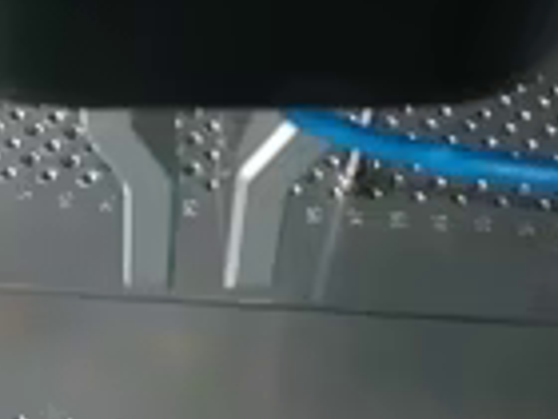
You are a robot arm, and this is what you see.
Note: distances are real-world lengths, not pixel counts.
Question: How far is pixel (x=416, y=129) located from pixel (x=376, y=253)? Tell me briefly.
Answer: Approximately 8.7 cm.

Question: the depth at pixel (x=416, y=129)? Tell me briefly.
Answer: About 63.5 cm.

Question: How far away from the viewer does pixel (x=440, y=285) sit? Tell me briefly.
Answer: Maybe 57.0 cm.

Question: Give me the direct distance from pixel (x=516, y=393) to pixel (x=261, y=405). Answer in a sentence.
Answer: I'd say 11.0 cm.

